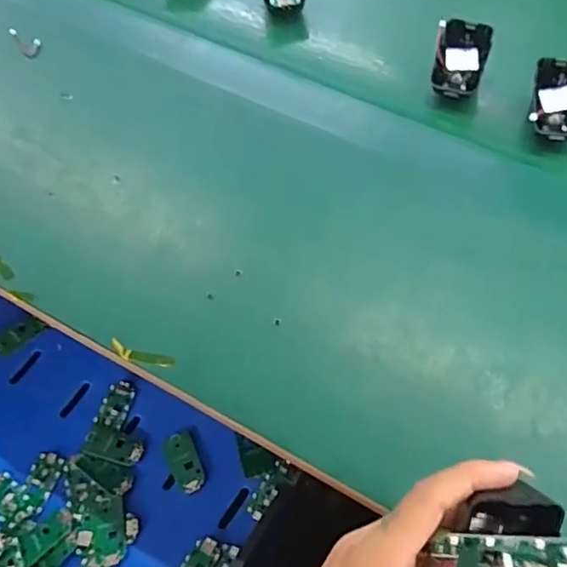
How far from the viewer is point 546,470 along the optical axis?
0.351 metres

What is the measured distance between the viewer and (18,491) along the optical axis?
612mm

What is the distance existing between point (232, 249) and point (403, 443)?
194mm

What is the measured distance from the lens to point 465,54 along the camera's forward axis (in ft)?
1.715

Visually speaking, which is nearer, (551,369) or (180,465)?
(551,369)

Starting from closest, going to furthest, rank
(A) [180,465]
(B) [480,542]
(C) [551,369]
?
(B) [480,542] < (C) [551,369] < (A) [180,465]

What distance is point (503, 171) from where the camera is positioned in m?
0.501

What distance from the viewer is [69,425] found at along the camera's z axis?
64.2cm

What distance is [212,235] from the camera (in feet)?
1.532

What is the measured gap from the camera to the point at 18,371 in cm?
68.6

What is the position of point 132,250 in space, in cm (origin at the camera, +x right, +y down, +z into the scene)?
(-11.5, -2.3, 47.9)

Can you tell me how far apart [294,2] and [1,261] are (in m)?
0.359

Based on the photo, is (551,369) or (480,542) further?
(551,369)

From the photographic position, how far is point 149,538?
1.878 ft

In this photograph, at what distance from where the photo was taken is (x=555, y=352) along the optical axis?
15.30 inches

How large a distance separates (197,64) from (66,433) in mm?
397

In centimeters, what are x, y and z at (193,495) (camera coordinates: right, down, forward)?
(-8.6, 21.6, 58.6)

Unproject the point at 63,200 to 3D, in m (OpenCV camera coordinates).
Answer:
(-0.175, -0.064, 0.505)

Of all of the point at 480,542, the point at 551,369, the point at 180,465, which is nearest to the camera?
the point at 480,542

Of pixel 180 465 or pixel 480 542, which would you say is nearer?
pixel 480 542

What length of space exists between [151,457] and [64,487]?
0.297ft

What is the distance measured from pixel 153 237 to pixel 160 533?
0.974 feet

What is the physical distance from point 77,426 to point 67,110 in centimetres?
31.8
